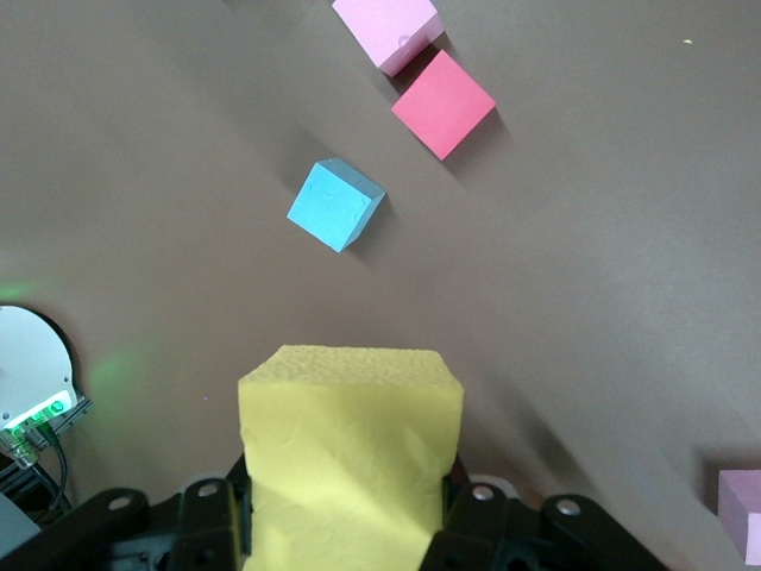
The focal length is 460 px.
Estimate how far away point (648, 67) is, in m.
0.38
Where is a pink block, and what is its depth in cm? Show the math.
Pixel: (445, 104)
Edges: (414, 132), (469, 78)
Span in pixels = sqrt((469 - 414)^2 + (132 - 78)^2) = 77 px
Real span ≈ 5.8 cm
Distance = focal length * real span / span in pixels = 460 * 5.8 / 77 = 34.6 cm
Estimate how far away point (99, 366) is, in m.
0.61
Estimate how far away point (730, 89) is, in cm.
37.2
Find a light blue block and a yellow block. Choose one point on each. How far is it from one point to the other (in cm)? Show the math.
Light blue block: pixel (334, 207), depth ≈ 41.1 cm
Yellow block: pixel (350, 431), depth ≈ 12.4 cm
Difference in the image plane ≈ 11.7 cm
Depth difference = 41.1 - 12.4 = 28.7 cm
Total distance = sqrt(difference in the image plane^2 + depth difference^2) = sqrt(11.7^2 + 28.7^2) = 31.0 cm
